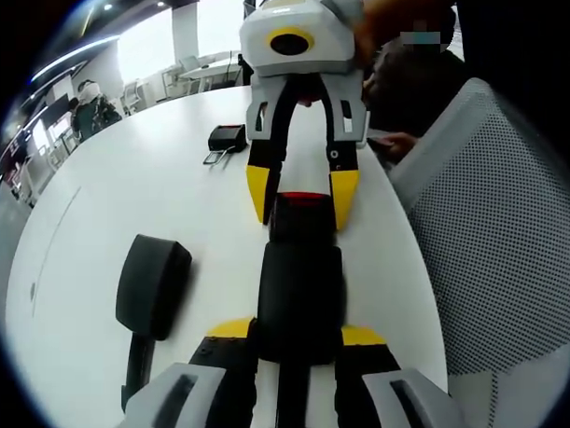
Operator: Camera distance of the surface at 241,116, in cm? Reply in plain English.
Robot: The z-distance from the camera to the surface at 241,116 is 33.9 cm.
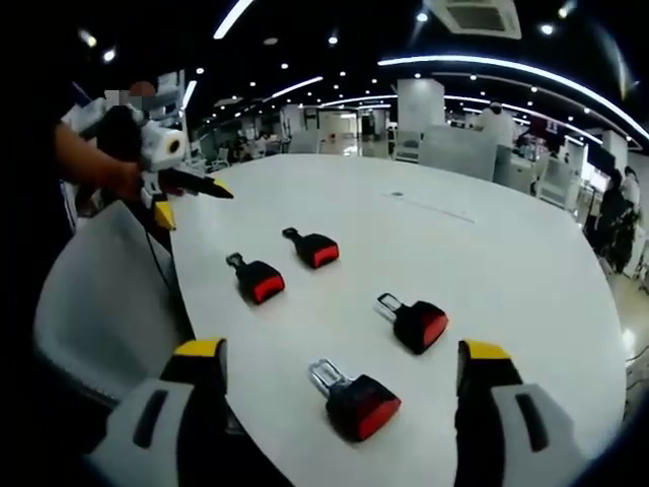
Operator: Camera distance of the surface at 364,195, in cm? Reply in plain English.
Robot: The z-distance from the camera to the surface at 364,195 is 62.7 cm.
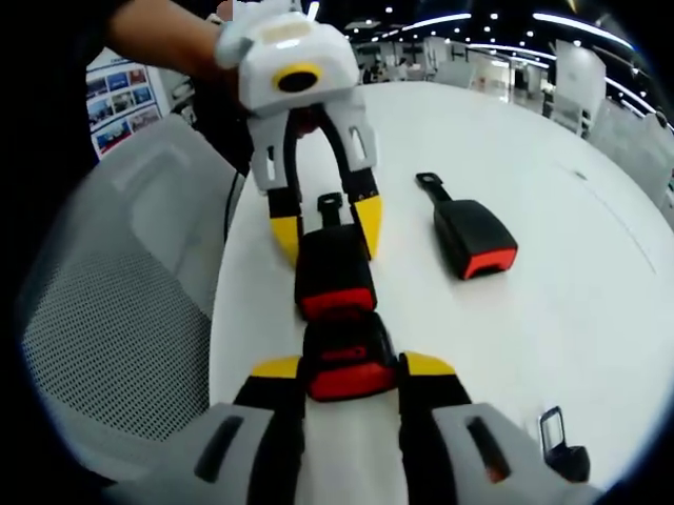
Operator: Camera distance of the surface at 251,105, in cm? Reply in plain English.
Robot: The z-distance from the camera to the surface at 251,105 is 10.6 cm.
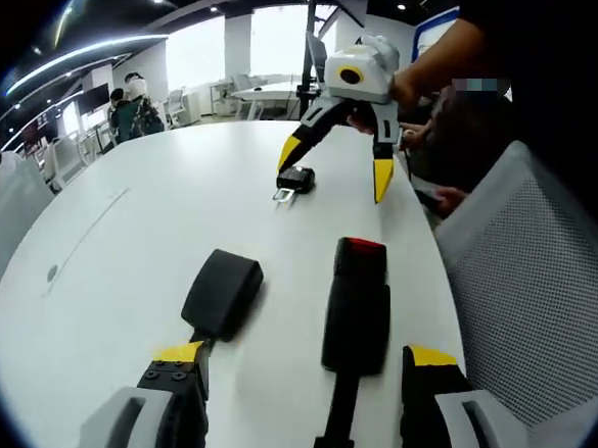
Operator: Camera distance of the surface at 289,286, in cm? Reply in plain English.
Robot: The z-distance from the camera to the surface at 289,286 is 19.7 cm.
